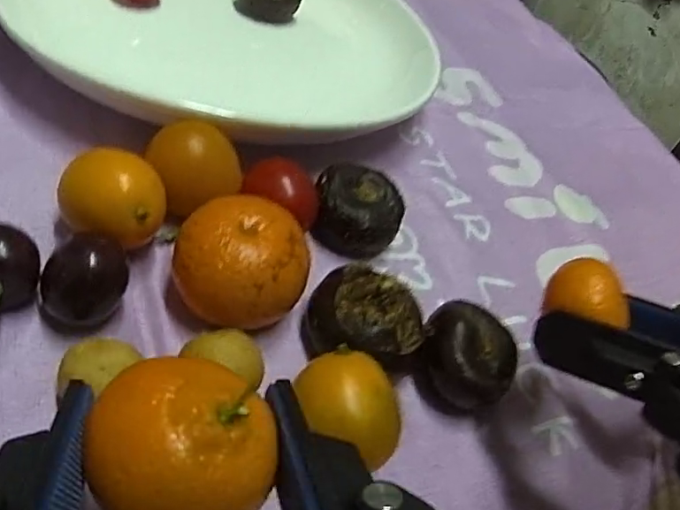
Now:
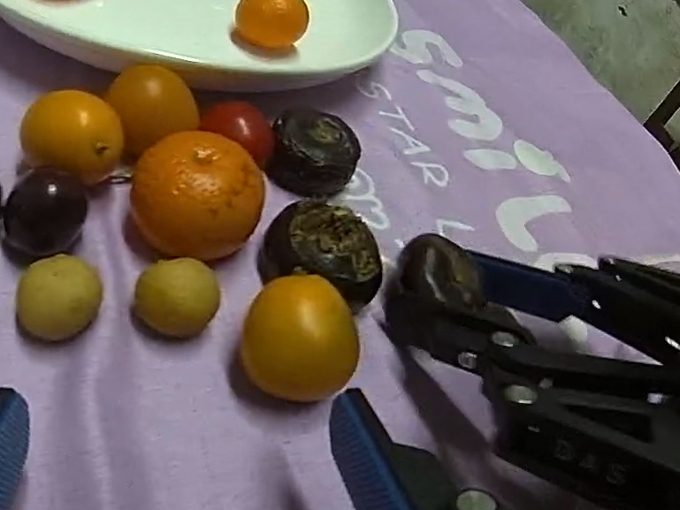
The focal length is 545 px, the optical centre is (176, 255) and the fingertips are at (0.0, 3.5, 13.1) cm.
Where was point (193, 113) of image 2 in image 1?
[236, 172]
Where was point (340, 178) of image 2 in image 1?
[383, 239]
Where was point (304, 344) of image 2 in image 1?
[347, 425]
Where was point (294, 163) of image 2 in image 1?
[338, 225]
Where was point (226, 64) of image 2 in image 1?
[270, 118]
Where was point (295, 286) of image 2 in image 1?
[340, 364]
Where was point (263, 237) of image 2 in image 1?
[307, 304]
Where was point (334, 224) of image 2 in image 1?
[380, 297]
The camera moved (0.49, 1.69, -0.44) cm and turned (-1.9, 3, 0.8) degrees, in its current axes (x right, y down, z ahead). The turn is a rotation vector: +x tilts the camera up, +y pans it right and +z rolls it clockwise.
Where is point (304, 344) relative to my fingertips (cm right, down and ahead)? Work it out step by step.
Match in image 1: (347, 425)
Lens distortion: too large to triangulate
Estimated depth: about 14.0 cm
Right of the camera: about 3.4 cm
Down from the camera: about 2.4 cm
From the fingertips = (right, down, depth) - fingertips = (3.4, 2.4, 14.0) - (0.0, 3.5, 13.1) = (3.4, -1.1, 0.9) cm
Would closing now pinch that exact spot? maybe
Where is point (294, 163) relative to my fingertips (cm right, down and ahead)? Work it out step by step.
Match in image 1: (338, 225)
Lens distortion: small
Corrected for the turn = (338, 225) rotated by (1.9, -3, -0.8) degrees = (307, 205)
Disparity in y = 205 - 163 = 42 px
Pixels from centre = 205 - 255 = -50 px
Depth = (focal length * move down - pixels from centre * move ahead) / disparity = (545 * 1.69 - (-50) * (-0.44)) / 42 = (921.05 - 22) / 42 = 899.05 / 42 = 21.4 cm
Right of the camera = (x - centre x) * depth / focal length = (294 - 176) * 21.4 / 545 = 4.6 cm
Down from the camera = (y - centre y) * depth / focal length = (163 - 255) * 21.4 / 545 = -3.6 cm
From the fingertips = (right, down, depth) - fingertips = (4.6, -3.6, 21.4) - (0.0, 3.5, 13.1) = (4.6, -7.1, 8.3) cm
Would closing now pinch that exact spot? no
